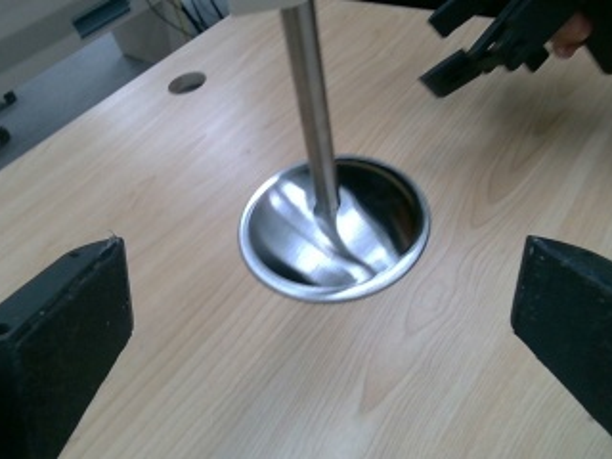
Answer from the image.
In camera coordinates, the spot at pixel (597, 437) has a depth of 21.5 centimetres.
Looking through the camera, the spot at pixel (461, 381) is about 24.0 centimetres away.
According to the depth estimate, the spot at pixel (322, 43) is 51.1 centimetres from the camera.
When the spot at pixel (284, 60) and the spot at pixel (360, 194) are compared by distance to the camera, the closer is the spot at pixel (360, 194).
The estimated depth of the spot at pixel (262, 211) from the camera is 34.2 centimetres.
